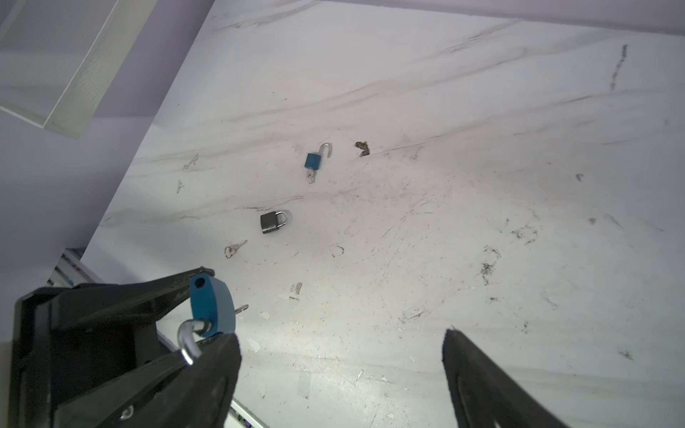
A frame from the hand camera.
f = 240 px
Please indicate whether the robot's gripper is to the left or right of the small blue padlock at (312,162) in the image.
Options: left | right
right
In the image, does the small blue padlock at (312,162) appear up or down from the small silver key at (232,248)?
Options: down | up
up
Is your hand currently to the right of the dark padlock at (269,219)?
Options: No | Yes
Yes
